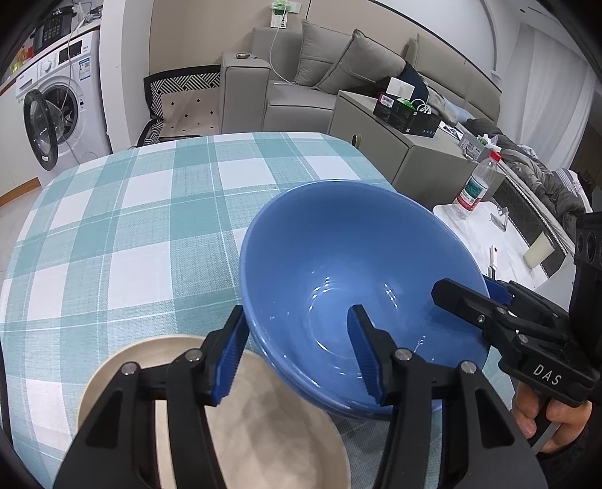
how far is it the table located at (124, 233) to the bowls located at (339, 286)
25.1 centimetres
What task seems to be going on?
Moving a blue bowl with two grippers.
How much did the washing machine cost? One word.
Unknown
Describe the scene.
A gripper holds a tilted blue bowl above a table with a teal and white checkered cloth, where a cream-coloured dish also sits. A second gripper, held by a hand, is at the right side of the bowl. Behind the table are a washing machine, a grey sofa with cushions, a grey cabinet and a bed.
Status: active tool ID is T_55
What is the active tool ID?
The active tool ID is T_55.
between the surface at (362, 436) and the table located at (124, 233) which is further from camera
the table located at (124, 233)
